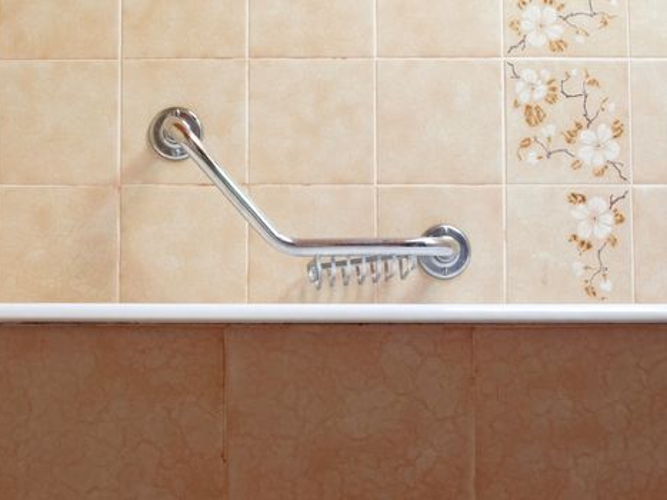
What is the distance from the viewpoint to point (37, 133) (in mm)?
1413

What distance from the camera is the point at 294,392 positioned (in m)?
0.68

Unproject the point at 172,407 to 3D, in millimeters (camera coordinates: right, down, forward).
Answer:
(-132, 129, 672)

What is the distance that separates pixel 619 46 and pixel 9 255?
3.64 feet

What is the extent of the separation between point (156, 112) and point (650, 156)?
2.79ft

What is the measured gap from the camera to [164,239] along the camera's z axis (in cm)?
142

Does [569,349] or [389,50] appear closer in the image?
[569,349]

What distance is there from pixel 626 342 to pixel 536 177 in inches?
30.6

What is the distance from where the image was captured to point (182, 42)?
55.9 inches

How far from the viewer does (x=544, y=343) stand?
27.0 inches

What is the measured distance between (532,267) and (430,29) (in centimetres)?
44

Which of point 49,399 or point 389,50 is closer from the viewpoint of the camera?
point 49,399

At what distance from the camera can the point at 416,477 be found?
0.68 meters

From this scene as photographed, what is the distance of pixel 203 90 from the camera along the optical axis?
4.65ft

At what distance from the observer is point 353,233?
4.67 feet

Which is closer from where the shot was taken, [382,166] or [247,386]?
[247,386]

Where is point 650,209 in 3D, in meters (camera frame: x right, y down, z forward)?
(0.54, -0.07, 1.44)

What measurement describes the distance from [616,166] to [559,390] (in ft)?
2.80

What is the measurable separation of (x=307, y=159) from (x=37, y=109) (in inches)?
18.7

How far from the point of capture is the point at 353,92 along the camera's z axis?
1423 millimetres

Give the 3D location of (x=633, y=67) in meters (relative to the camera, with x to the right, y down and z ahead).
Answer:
(0.52, -0.31, 1.44)
